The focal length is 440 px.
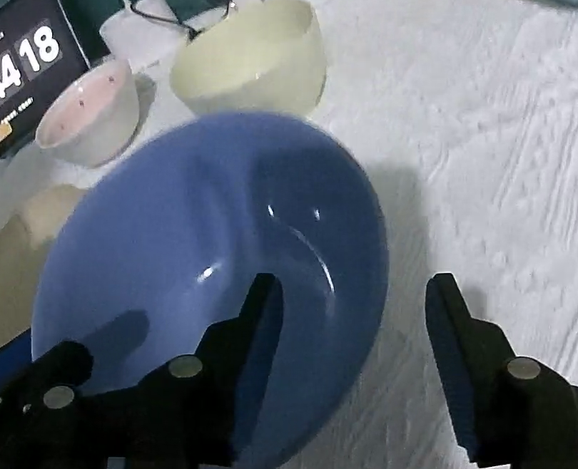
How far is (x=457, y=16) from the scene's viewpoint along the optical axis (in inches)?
12.39

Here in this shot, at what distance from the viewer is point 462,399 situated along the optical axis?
0.258 ft

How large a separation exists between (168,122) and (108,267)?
21.8 cm

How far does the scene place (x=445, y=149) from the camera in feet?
0.82

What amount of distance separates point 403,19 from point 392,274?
24.6 cm

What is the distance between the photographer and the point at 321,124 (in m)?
0.31

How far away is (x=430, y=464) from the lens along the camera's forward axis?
0.535 feet

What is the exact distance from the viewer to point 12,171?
0.49m

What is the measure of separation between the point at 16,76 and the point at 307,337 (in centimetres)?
51.4

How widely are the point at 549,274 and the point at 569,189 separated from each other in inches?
2.04

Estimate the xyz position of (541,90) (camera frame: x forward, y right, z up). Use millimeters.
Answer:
(237, 161, 89)

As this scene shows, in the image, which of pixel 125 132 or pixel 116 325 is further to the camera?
pixel 125 132

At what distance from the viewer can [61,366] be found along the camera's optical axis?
0.15 m

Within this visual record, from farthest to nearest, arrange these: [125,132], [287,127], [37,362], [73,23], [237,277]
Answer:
[73,23] → [125,132] → [237,277] → [287,127] → [37,362]

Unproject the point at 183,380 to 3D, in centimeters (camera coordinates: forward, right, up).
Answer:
(8.0, -2.1, -2.8)

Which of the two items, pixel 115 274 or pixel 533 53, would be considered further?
pixel 533 53

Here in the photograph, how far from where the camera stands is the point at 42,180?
442 mm

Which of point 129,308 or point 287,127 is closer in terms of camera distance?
point 287,127

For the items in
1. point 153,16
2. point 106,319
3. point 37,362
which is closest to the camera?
point 37,362

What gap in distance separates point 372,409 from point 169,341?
11.0 centimetres

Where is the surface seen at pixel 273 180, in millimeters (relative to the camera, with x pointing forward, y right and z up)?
(216, -8, 26)

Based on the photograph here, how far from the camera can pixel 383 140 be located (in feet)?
0.90

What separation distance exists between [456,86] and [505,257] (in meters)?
0.14
